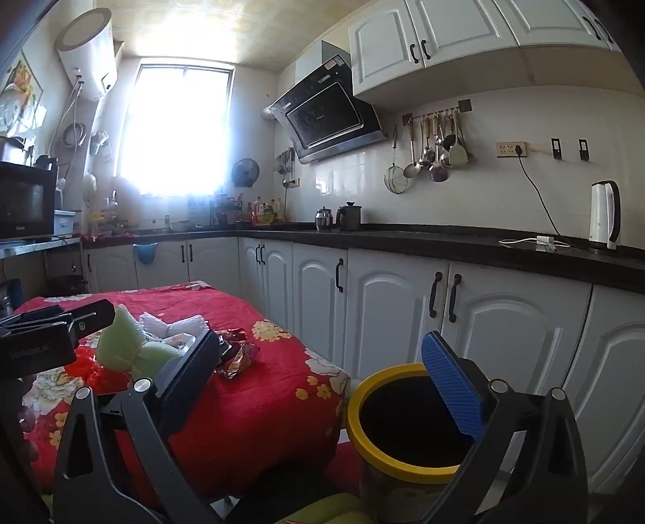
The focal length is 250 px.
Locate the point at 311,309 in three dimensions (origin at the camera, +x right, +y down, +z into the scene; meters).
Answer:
(-0.041, 0.205, 1.125)

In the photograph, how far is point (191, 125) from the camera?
197.3 centimetres

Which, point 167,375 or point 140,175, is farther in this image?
point 140,175

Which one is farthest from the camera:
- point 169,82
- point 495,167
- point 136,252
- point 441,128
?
point 169,82

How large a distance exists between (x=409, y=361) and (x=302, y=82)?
5.488ft

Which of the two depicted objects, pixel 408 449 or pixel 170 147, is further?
pixel 170 147

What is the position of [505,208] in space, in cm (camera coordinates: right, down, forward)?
(81.1, -24.4, 84.3)

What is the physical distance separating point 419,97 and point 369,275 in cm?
100.2

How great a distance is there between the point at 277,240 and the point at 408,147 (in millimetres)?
908

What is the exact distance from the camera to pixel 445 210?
3.629ft

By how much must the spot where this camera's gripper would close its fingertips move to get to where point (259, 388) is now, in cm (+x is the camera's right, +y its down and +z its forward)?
(-8.4, 13.0, 16.7)

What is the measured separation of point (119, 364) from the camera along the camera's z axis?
0.650ft

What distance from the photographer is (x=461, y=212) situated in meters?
1.04

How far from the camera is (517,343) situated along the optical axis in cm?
42.5

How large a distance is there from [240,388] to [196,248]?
1627 millimetres

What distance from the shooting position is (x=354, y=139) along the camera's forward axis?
142.7 cm

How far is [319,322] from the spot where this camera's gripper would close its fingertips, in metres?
0.98

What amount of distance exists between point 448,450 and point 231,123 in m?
2.87

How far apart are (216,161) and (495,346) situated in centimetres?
255.1

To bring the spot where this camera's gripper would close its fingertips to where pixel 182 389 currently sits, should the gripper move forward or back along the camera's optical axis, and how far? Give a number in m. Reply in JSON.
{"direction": "back", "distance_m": 0.057}

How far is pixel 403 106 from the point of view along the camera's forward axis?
1.15 metres

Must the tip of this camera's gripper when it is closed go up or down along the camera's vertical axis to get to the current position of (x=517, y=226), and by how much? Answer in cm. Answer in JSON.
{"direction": "up", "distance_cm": 20.2}

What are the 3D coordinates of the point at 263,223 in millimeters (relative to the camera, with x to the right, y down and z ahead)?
(-508, -368, 2150)

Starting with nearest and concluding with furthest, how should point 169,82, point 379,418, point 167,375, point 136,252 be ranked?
1. point 167,375
2. point 379,418
3. point 136,252
4. point 169,82

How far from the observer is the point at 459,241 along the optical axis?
1.824 ft

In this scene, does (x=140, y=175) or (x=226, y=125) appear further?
(x=226, y=125)

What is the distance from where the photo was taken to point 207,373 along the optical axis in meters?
0.09
